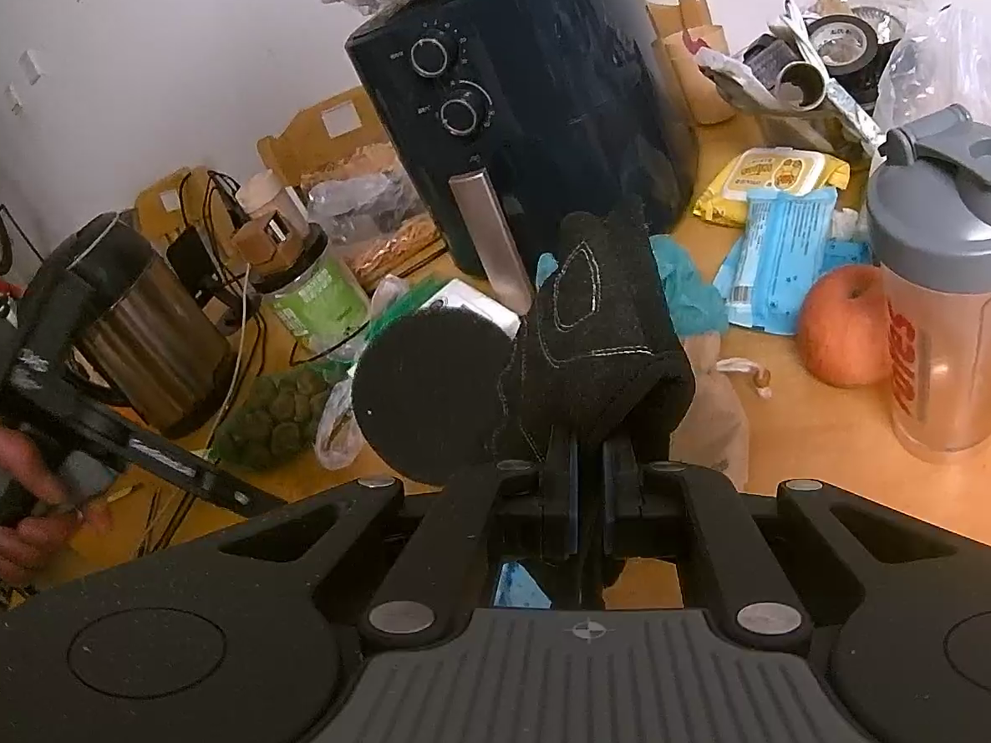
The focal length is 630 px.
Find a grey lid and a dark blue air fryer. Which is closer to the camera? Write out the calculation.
Grey lid: pixel (960, 203), depth: about 22.2 cm
Dark blue air fryer: pixel (519, 83), depth: about 47.0 cm
Compare the depths: 22.2 < 47.0
Answer: grey lid
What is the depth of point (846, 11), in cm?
57.4
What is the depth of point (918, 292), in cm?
24.7
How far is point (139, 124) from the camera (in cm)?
111.6
